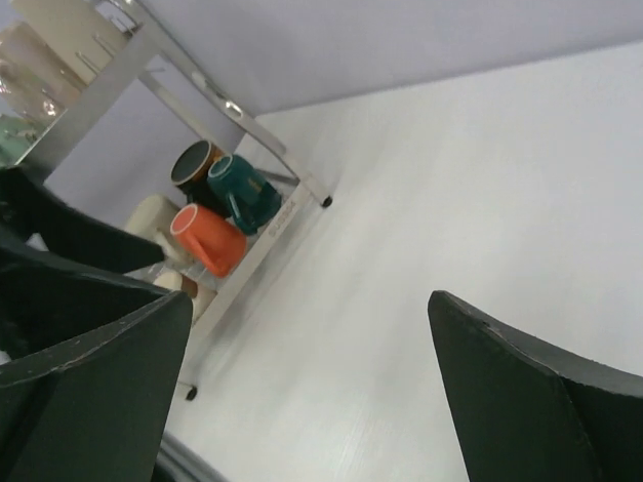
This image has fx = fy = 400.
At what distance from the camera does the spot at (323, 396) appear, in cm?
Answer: About 50 centimetres.
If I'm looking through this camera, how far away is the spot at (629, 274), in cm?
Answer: Close to 38 centimetres.
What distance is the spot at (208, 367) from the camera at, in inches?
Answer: 25 inches from the camera.
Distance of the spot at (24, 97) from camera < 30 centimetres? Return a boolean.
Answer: false
